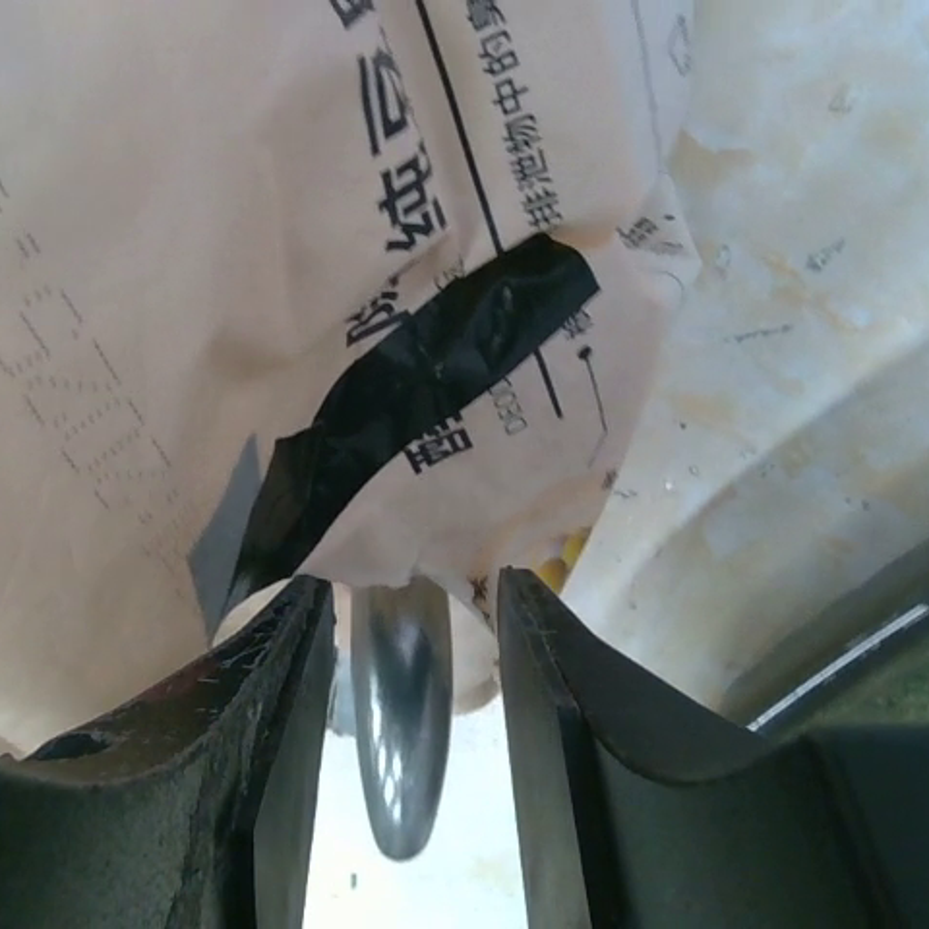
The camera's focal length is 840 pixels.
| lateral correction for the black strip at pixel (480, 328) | right: 0.01 m |
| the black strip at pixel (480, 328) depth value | 0.13 m |
